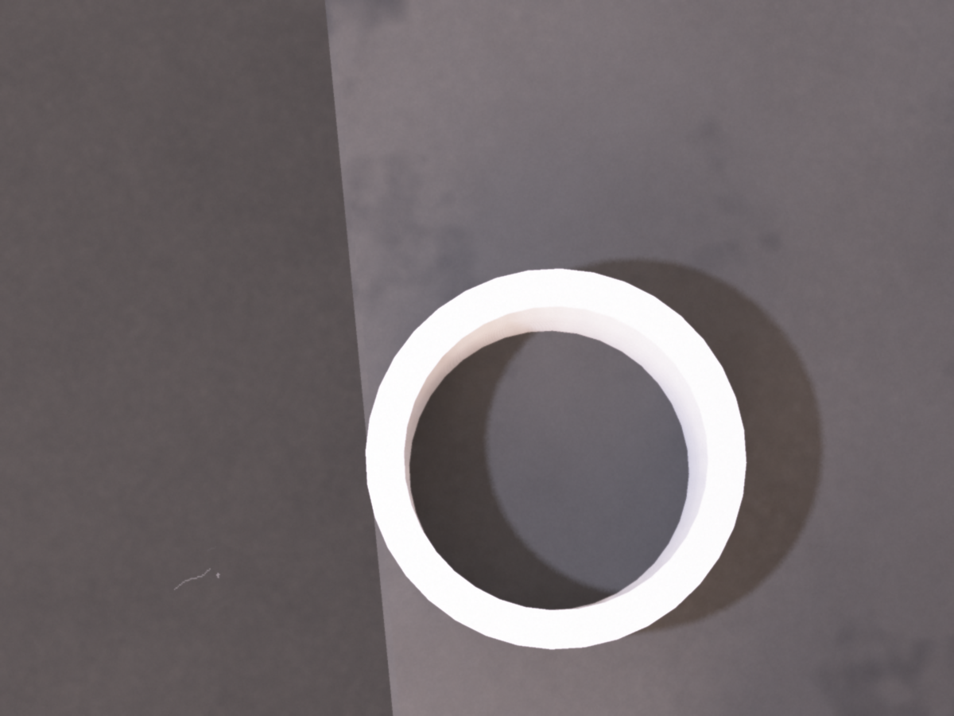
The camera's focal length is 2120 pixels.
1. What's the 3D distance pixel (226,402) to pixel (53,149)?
0.18 meters.
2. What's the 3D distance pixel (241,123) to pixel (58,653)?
0.32 meters.
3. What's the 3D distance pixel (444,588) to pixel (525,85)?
0.15 meters.
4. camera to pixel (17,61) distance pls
1.22 meters.
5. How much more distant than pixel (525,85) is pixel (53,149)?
0.63 meters.
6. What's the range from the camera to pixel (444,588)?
0.52 meters.
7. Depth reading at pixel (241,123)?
1.22 meters.
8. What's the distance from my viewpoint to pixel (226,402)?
1.20 meters.
